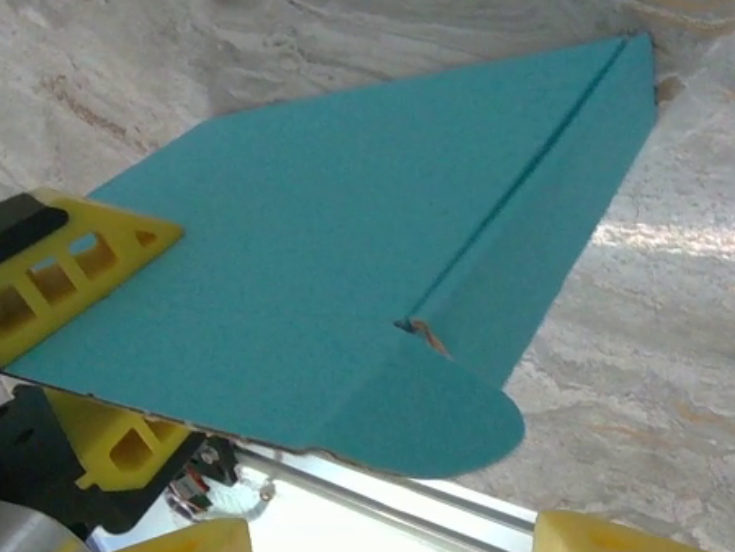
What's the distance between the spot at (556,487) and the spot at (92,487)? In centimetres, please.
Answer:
Roughly 20.6 centimetres.
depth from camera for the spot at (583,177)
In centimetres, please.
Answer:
Roughly 14.9 centimetres.
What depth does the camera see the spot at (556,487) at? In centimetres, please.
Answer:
Roughly 28.6 centimetres.
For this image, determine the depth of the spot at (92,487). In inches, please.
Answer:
Roughly 6.2 inches.
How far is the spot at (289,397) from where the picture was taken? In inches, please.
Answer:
Roughly 3.8 inches.
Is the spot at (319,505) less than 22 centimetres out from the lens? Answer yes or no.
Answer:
No.
